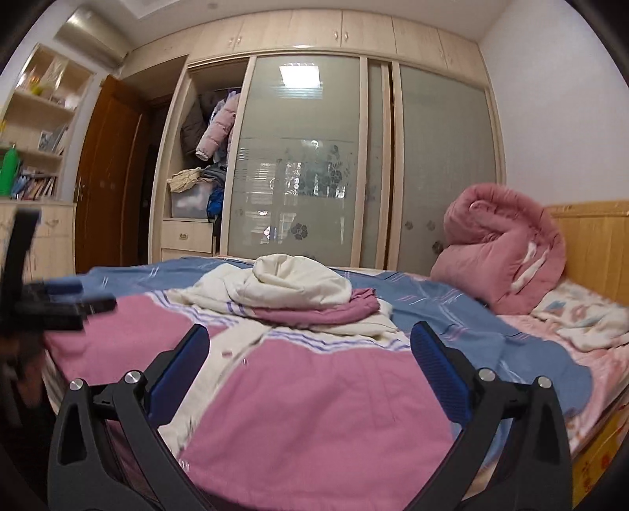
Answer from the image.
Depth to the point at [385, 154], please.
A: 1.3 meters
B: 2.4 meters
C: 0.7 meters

A

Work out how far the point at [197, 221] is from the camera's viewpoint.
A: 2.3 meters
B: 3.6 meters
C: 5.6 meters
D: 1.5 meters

D

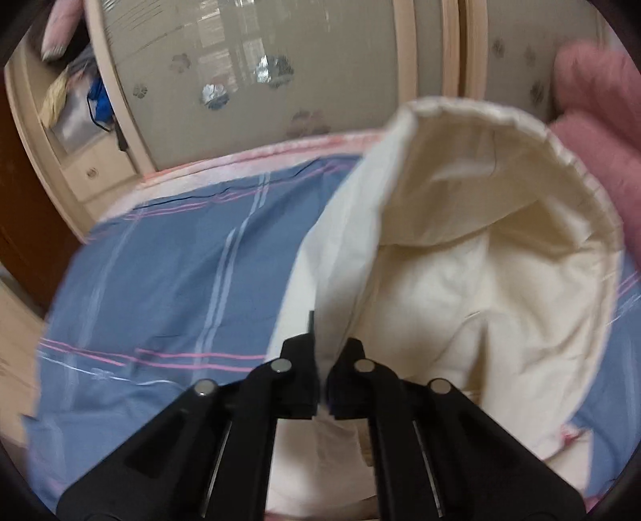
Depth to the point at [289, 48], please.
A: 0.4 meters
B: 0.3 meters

A

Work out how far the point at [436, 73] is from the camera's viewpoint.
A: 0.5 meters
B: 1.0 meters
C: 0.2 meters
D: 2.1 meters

A

